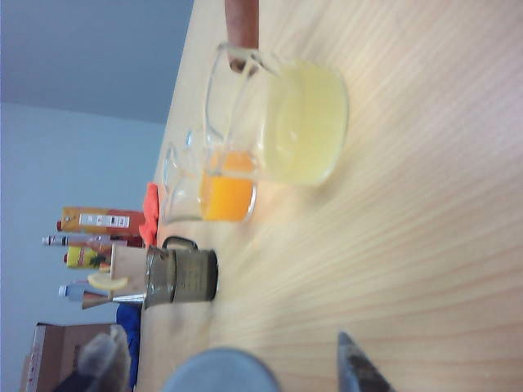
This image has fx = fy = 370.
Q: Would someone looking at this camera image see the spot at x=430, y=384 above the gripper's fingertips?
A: No.
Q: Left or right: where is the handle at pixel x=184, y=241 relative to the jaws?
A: My answer: left.
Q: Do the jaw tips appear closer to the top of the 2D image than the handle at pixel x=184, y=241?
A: No.
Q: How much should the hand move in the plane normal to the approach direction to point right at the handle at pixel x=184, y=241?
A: It's 81 millimetres left and 161 millimetres down in the gripper's frame.
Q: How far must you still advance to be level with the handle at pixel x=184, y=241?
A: Something like 240 millimetres.
